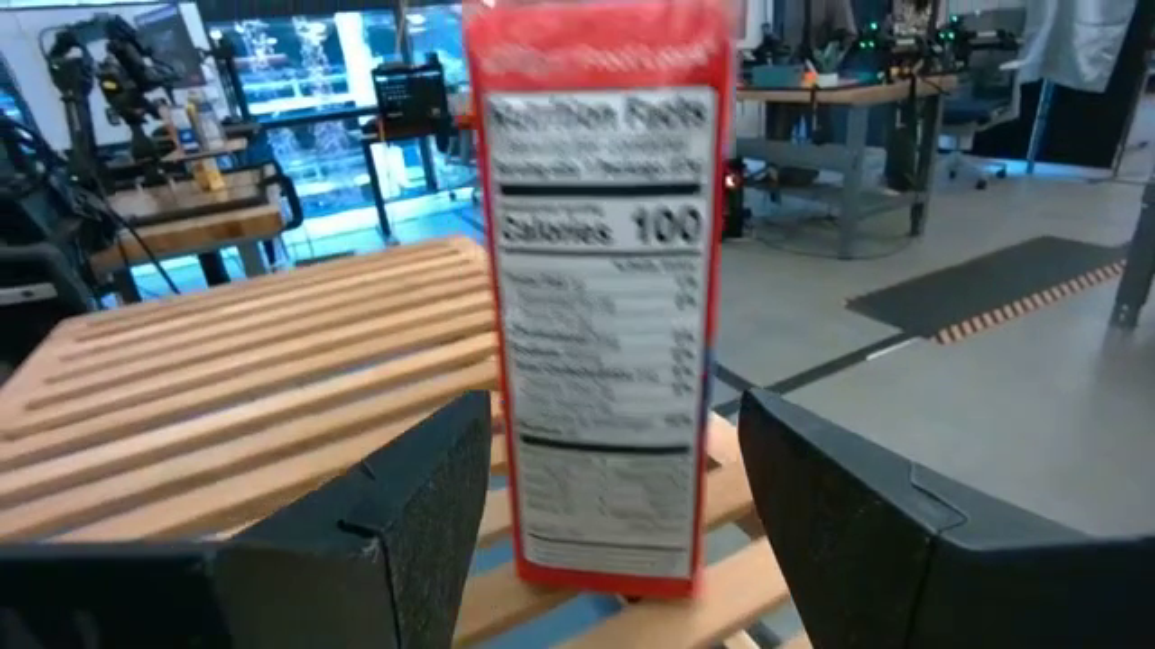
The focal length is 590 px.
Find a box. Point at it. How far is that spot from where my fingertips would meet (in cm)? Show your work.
Where the fingertips would meet: pixel (631, 422), depth ≈ 10.9 cm
Box: pixel (600, 291), depth ≈ 10.1 cm
Ahead = object depth - fingertip depth = 10.1 - 10.9 = -0.8 cm
Right of the fingertips ≈ -0.6 cm
Down from the fingertips ≈ -2.4 cm
Total distance = √(ahead² + right² + down²) = √((-0.8)² + (-0.6)² + (-2.4)²) = 2.6 cm
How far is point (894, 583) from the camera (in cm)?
6.4
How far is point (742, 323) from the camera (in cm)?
261.4
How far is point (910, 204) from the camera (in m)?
3.256
